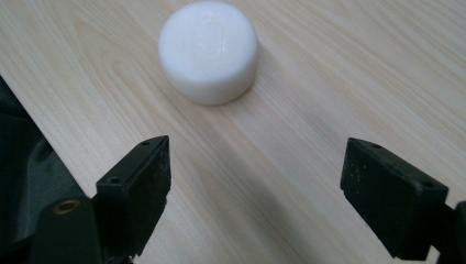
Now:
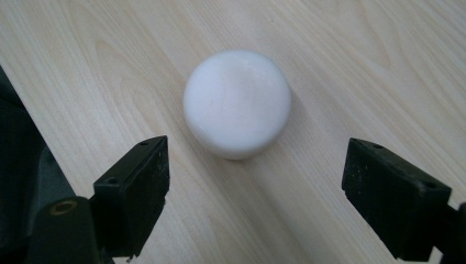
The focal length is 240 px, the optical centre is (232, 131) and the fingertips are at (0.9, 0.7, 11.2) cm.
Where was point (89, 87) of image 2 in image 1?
[72, 63]
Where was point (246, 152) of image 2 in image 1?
[219, 85]
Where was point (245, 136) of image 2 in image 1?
[216, 70]
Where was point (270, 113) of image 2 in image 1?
[238, 48]
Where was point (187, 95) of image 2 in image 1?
[160, 44]
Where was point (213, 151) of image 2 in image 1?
[189, 93]
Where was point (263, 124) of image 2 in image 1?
[232, 58]
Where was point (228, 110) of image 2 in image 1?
[198, 49]
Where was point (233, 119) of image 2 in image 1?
[204, 56]
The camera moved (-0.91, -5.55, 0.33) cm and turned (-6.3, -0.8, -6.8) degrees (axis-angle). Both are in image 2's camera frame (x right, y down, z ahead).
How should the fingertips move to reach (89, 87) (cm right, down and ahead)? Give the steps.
Match in image 1: (72, 63)
Lens distortion: small
Without the rotation = (72, 63) rotated by (6.3, 0.8, 6.8) degrees = (81, 15)
Shift in y = 15 − 87 = -72 px
Pixels from centre = 15 − 131 = -116 px
Depth = (focal length × move down − pixels from centre × move ahead) ÷ shift = (240 × (-5.55) − (-116) × 0.33) ÷ (-72) = (-1332 − (-38.28)) ÷ (-72) = -1293.72 ÷ (-72) = 18.0 cm
Right of the camera = (x − centre x) × depth ÷ focal length = (89 − 232) × 18.0 ÷ 240 = -10.7 cm
Down from the camera = (y − centre y) × depth ÷ focal length = (87 − 131) × 18.0 ÷ 240 = -3.3 cm
Offset = (right, down, depth) − fingertips = (-10.7, -3.3, 18.0) − (0.9, 0.7, 11.2) = (-11.6, -4.0, 6.8) cm
Would closing now pinch that exact spot? no
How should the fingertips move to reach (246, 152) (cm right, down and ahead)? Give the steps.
Match in image 1: (219, 85)
Lens distortion: small
Without the rotation = (219, 85) rotated by (6.3, 0.8, 6.8) degrees = (229, 56)
Shift in y = 56 − 152 = -96 px
Pixels from centre = 56 − 131 = -75 px
Depth = (focal length × move down − pixels from centre × move ahead) ÷ shift = (240 × (-5.55) − (-75) × 0.33) ÷ (-96) = (-1332 − (-24.75)) ÷ (-96) = -1307.25 ÷ (-96) = 13.6 cm
Right of the camera = (x − centre x) × depth ÷ focal length = (246 − 232) × 13.6 ÷ 240 = 0.8 cm
Down from the camera = (y − centre y) × depth ÷ focal length = (152 − 131) × 13.6 ÷ 240 = 1.2 cm
Offset = (right, down, depth) − fingertips = (0.8, 1.2, 13.6) − (0.9, 0.7, 11.2) = (-0.1, 0.5, 2.4) cm
Would closing now pinch that exact spot? no
